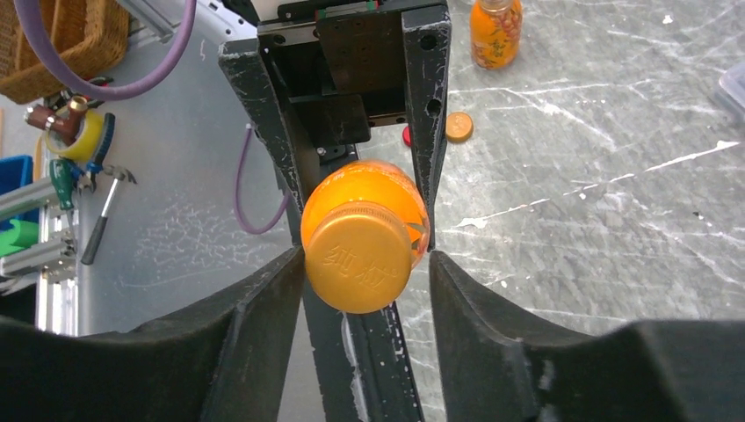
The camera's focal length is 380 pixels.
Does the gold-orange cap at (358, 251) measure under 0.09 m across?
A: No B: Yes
B
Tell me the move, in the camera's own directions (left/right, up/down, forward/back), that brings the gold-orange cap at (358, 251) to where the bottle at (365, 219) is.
right 0.003 m, then up 0.011 m, then back 0.002 m
